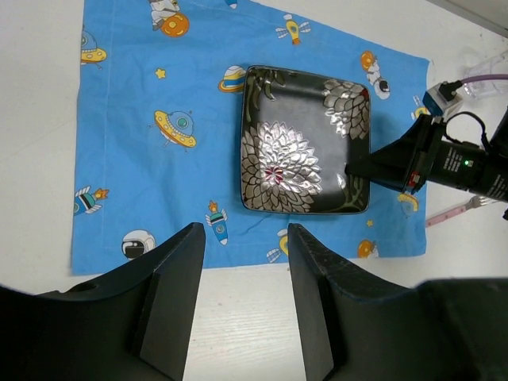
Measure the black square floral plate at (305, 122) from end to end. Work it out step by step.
Actual size ≈ 19.3 cm
Opposite edges: (305, 213), (306, 73)
Size in pixels = √((306 - 305)² + (213 - 73)²) = 140 px
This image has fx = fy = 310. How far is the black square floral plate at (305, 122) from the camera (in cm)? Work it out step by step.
Distance from the camera = focal length × actual size / size in pixels = 310 × 19.3 / 140 = 42.7 cm
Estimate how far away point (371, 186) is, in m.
0.499
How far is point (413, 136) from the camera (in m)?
0.400
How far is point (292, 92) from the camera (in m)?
0.424
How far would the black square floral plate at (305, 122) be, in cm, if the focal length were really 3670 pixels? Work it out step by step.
Distance from the camera = focal length × actual size / size in pixels = 3670 × 19.3 / 140 = 505.9 cm
